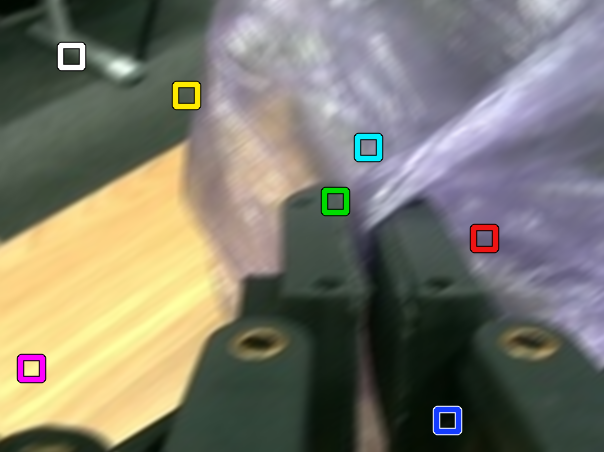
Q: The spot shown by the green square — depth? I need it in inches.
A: 4.3
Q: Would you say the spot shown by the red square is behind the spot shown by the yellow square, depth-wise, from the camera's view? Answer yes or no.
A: No.
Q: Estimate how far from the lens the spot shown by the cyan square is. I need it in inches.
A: 5.9
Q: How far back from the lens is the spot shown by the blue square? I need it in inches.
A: 3.3
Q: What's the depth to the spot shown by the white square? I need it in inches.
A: 76.6
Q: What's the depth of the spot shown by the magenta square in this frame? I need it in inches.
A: 13.0
